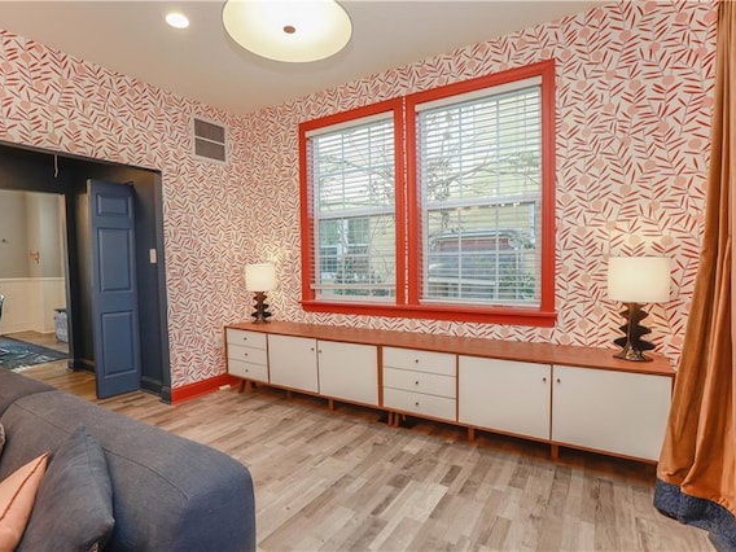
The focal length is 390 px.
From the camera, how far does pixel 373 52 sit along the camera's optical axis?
297cm

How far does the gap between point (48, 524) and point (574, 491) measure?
2328 millimetres

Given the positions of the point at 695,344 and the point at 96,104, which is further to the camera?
the point at 96,104

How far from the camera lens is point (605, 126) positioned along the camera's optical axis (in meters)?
2.59

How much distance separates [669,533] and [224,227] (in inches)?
157

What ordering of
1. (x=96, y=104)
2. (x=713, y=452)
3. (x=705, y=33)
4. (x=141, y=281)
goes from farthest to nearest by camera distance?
(x=141, y=281) → (x=96, y=104) → (x=705, y=33) → (x=713, y=452)

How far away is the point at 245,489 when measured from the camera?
103cm

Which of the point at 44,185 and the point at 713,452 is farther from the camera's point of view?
the point at 44,185

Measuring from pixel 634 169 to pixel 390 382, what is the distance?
2.16m

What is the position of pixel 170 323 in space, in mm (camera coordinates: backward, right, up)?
(-3516, -1830, -437)

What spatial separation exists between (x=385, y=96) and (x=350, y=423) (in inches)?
107

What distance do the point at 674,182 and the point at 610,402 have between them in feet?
4.55

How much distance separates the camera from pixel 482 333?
3.01m

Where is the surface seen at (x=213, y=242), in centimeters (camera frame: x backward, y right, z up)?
(-389, -158, 34)

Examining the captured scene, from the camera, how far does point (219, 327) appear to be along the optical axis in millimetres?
3967

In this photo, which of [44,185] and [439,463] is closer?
[439,463]

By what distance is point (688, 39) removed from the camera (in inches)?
92.9

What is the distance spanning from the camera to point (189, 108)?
3670mm

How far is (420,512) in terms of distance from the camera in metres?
1.97

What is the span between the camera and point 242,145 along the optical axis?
4.17 meters

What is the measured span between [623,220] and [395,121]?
1852 millimetres

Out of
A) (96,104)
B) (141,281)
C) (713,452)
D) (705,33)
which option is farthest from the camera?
(141,281)

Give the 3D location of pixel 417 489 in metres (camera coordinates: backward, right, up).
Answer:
(-2.17, 0.27, -1.19)
